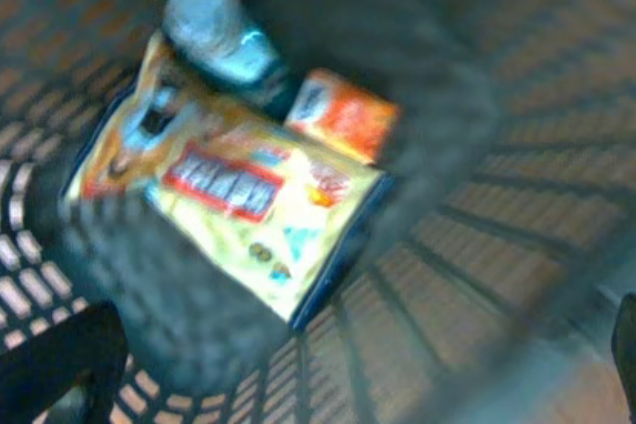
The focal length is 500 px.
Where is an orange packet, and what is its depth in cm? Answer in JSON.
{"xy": [343, 115], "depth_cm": 38.7}
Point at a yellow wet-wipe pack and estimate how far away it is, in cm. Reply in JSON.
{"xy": [268, 198], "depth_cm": 37.4}
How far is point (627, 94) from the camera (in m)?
0.269
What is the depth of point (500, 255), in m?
0.247
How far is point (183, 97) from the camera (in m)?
0.350
